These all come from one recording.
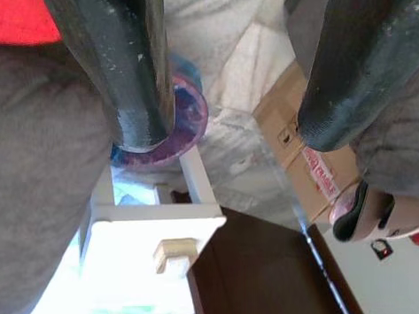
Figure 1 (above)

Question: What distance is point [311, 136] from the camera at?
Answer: 9.9 centimetres

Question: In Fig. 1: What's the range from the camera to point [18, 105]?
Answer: 29.7 centimetres

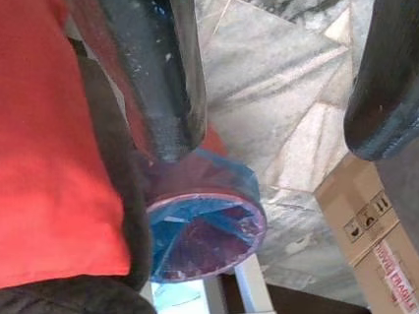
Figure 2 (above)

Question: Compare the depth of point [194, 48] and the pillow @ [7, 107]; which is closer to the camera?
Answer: Point [194, 48]

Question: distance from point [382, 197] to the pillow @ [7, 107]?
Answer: 85.2 centimetres

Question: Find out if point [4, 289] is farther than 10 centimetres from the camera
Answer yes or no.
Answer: Yes

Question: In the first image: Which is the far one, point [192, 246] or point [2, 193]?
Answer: Point [192, 246]

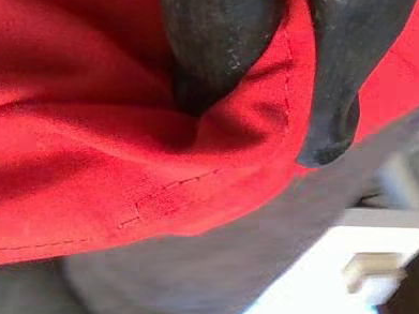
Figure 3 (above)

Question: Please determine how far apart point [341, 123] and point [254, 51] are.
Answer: 2.1 centimetres

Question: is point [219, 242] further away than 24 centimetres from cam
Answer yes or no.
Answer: Yes

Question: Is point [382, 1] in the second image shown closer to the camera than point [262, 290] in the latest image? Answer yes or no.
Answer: Yes

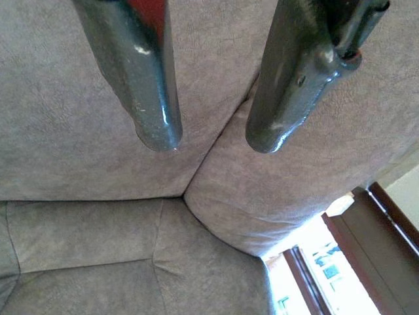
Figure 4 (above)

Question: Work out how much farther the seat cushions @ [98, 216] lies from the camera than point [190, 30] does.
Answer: 20.2 centimetres

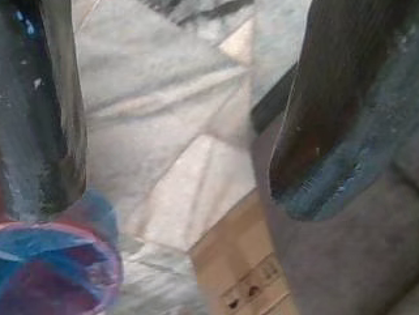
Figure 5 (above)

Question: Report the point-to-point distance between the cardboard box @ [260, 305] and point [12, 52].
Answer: 97.8 centimetres

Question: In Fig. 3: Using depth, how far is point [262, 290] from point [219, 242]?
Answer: 15.9 centimetres

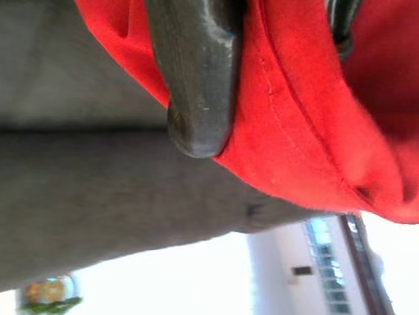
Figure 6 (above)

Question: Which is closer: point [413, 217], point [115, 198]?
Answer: Point [413, 217]

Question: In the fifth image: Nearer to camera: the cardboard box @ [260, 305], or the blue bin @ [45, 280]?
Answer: The blue bin

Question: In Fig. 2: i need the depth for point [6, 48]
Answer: 28.4 centimetres

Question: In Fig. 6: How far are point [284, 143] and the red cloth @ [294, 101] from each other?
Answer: 1.0 centimetres

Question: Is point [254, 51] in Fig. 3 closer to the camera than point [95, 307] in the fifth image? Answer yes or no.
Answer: Yes

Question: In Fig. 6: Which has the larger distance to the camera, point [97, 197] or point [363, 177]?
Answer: Point [97, 197]

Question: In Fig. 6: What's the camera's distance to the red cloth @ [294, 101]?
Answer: 5.7 centimetres

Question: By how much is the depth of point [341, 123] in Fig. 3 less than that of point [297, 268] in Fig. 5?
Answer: 65.6 centimetres

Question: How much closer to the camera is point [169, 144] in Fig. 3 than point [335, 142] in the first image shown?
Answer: 2.7 centimetres

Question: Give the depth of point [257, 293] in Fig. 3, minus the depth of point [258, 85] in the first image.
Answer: -56.5 centimetres

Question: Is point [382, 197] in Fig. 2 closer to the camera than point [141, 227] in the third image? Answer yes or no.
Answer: No

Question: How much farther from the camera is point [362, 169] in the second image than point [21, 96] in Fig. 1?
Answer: 66.7 centimetres

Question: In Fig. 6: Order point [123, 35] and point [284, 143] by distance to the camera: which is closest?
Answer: Point [284, 143]

